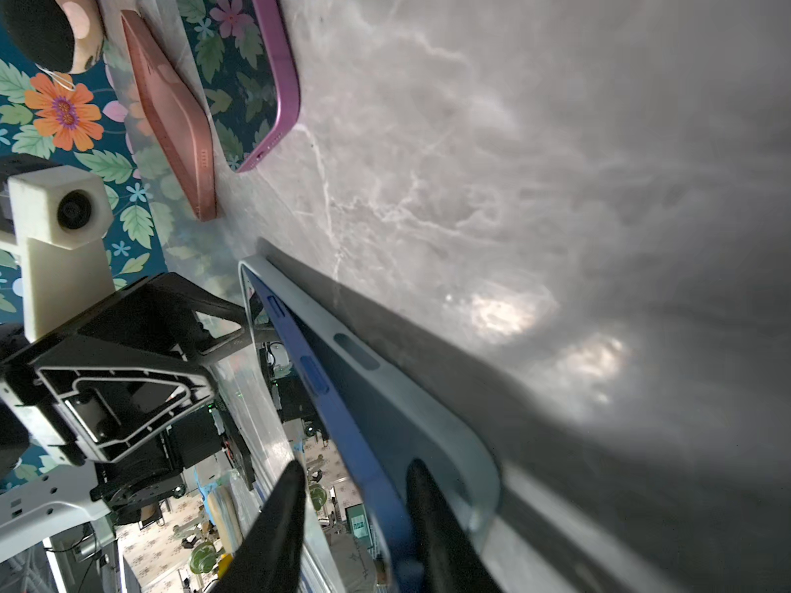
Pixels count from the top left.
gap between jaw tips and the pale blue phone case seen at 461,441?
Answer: 3.4 centimetres from the fingertips.
